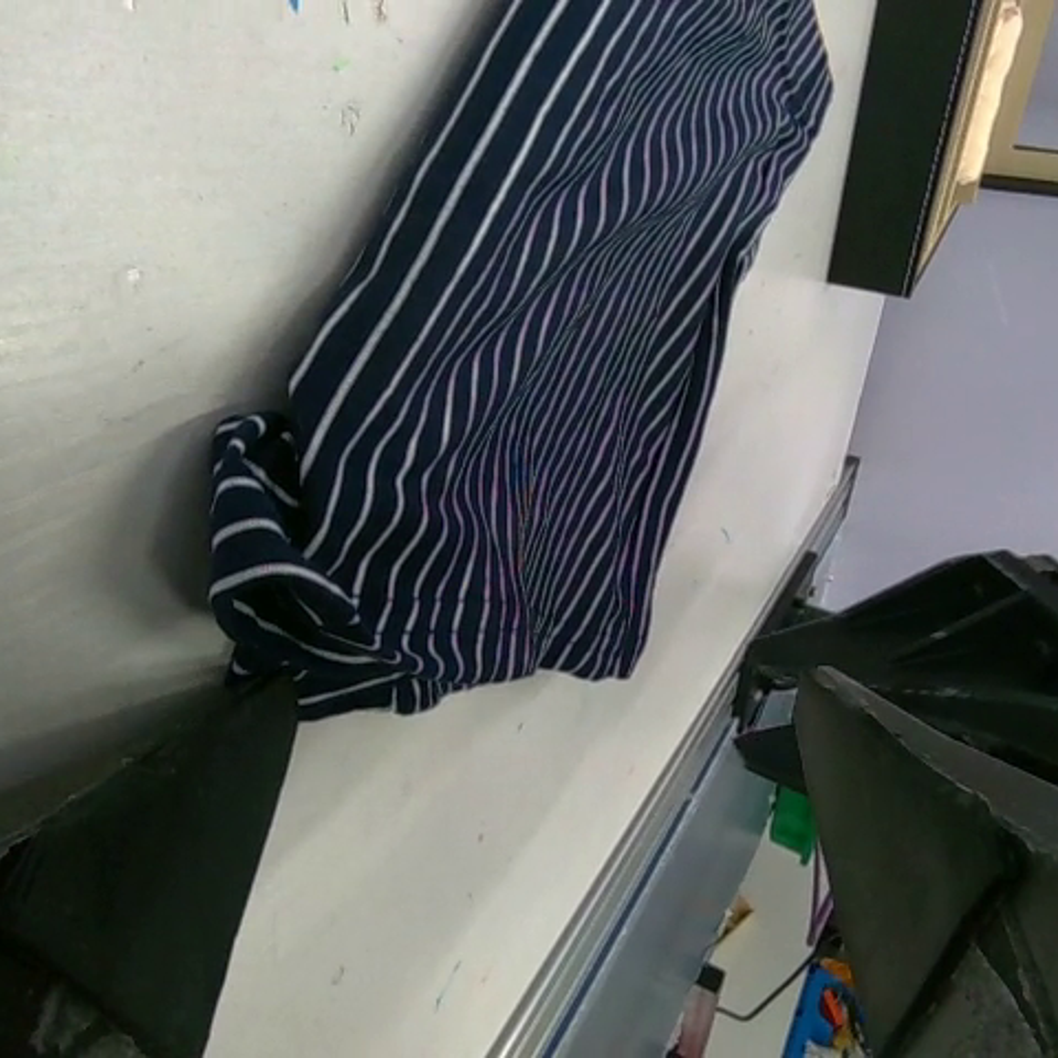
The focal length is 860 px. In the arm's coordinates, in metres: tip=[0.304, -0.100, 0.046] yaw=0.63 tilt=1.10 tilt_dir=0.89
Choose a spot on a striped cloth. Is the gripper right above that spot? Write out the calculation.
Striped cloth: at (448, 523)
Where the gripper would land: (430, 634)
Gap right in the image ≈ 0.013 m
Gap up in the image ≈ 0.016 m
Image right, in the arm's axes = (cos(yaw), sin(yaw)) = (cos(0.63), sin(0.63)) = (0.808, 0.589)
Image up, in the arm's axes = (-sin(yaw), cos(yaw)) = (-0.589, 0.808)
Move = gap right × image right + gap up × image up = 0.013 × (0.808, 0.589) + 0.016 × (-0.589, 0.808) = (0.001, 0.021) m
Target = tip + move = (0.304, -0.100) + (0.001, 0.021) = (0.305, -0.079) m
Length of the move = √(0.001² + 0.021²) = 0.021 m
Lined up (within 0.02 m)? 0.021 ≥ 0.02, so no
